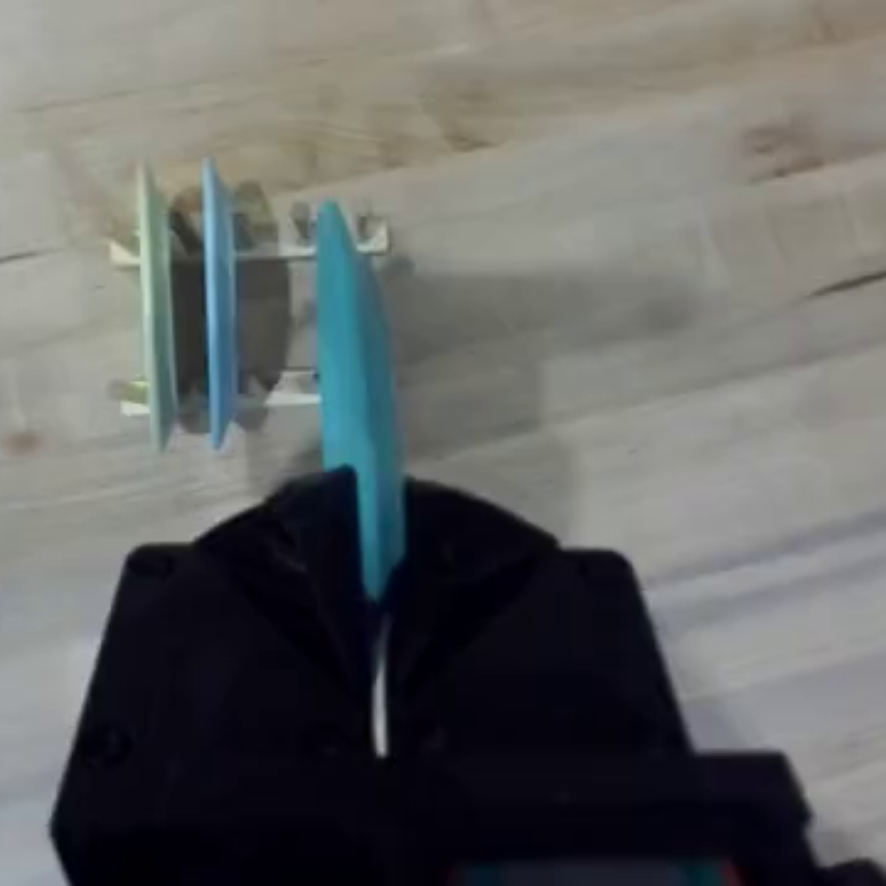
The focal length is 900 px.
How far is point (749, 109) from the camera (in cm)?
43.1
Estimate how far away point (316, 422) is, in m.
0.418
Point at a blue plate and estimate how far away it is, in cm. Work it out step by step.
Location: (215, 296)
Edges: (217, 173), (225, 433)
Size in pixels = √((225 − 217)² + (433 − 173)²) = 260 px
True size ≈ 9.5 cm
Distance from the camera = focal length × true size ÷ size in pixels = 900 × 9.5 ÷ 260 = 32.9 cm
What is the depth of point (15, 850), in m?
0.428
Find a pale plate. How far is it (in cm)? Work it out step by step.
Location: (153, 296)
Edges: (151, 172), (163, 448)
Size in pixels = √((163 − 151)² + (448 − 172)²) = 276 px
True size ≈ 10.0 cm
Distance from the camera = focal length × true size ÷ size in pixels = 900 × 10.0 ÷ 276 = 32.6 cm
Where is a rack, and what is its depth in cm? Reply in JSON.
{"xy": [286, 306], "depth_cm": 42.4}
